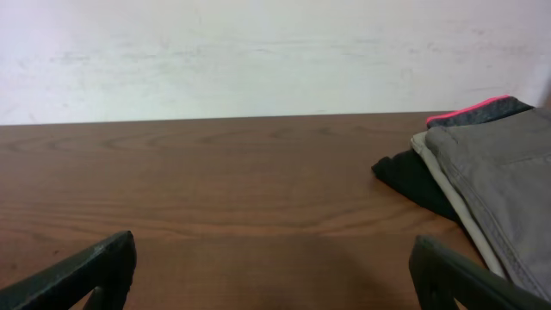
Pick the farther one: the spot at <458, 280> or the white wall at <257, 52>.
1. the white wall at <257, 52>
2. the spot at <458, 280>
1

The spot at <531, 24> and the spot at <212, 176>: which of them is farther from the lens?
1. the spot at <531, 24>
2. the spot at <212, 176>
1

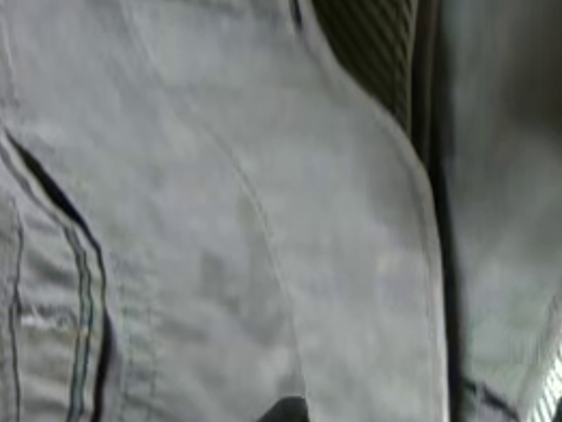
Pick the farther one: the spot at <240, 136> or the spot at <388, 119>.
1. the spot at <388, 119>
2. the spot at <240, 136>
2

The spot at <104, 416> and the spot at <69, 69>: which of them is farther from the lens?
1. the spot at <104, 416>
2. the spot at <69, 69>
1

